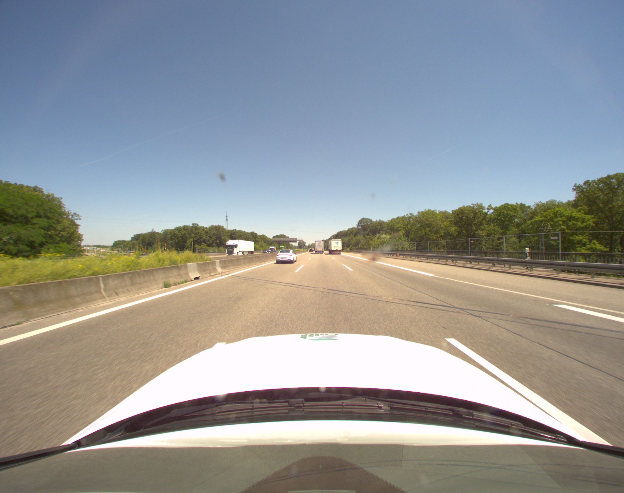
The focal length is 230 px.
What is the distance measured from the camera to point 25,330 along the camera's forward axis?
16.0 ft

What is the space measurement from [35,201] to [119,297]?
36.2 metres

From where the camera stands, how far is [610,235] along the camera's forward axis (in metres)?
52.6

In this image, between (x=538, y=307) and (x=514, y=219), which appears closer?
(x=538, y=307)

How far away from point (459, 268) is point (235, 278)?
49.2 ft

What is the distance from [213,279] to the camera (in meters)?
13.0

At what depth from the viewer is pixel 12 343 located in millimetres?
4166

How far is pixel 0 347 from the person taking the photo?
4030 mm

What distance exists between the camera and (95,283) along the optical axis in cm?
705

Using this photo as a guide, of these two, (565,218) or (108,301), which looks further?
(565,218)

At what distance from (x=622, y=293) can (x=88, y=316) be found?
1528cm

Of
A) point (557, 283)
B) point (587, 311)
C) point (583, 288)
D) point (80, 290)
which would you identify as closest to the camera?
point (587, 311)

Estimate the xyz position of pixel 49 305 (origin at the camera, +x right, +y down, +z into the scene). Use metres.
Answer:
(-6.68, 1.49, 5.86)

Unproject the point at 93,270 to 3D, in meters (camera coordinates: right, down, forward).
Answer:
(-6.92, 0.77, 7.25)

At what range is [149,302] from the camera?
7.35 meters

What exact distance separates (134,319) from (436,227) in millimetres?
86622

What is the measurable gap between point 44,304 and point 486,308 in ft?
35.6

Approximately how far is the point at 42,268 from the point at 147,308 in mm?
3244

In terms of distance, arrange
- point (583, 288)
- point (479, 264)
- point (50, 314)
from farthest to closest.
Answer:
point (479, 264)
point (583, 288)
point (50, 314)

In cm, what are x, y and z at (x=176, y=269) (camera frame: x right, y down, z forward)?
(-659, 111, 1104)

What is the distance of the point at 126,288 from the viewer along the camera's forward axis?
26.5 ft

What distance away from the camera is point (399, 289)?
8655 millimetres

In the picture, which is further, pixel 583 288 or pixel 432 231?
pixel 432 231
